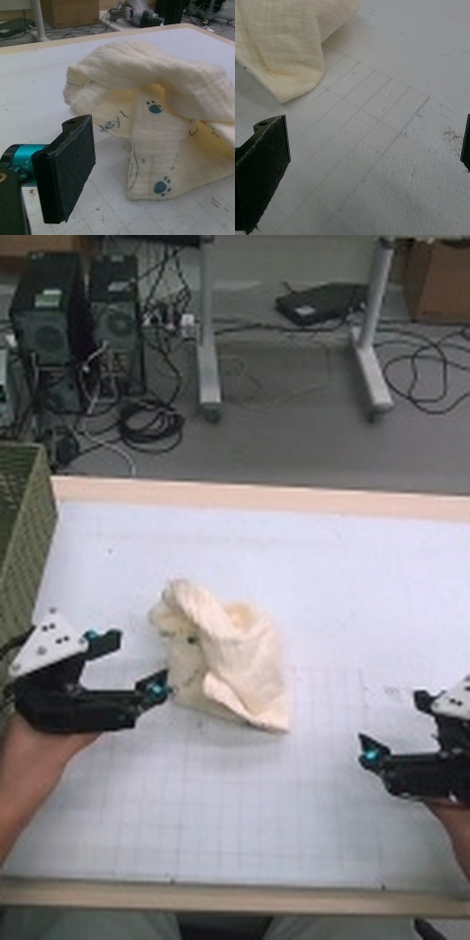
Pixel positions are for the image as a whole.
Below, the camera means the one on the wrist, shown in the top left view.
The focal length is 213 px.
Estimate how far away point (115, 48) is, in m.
0.17
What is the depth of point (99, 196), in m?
0.17
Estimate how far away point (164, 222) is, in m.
0.16
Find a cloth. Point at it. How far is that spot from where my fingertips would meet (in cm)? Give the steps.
Where the fingertips would meet: pixel (167, 131), depth: about 11.4 cm
Cloth: pixel (162, 127), depth: about 17.3 cm
Ahead = object depth - fingertip depth = 17.3 - 11.4 = 5.9 cm
Right of the fingertips: about 0.0 cm
Down from the fingertips: about 0.1 cm
Total distance = sqrt(ahead^2 + right^2 + down^2) = sqrt(5.9^2 + 0.0^2 + 0.1^2) = 5.9 cm
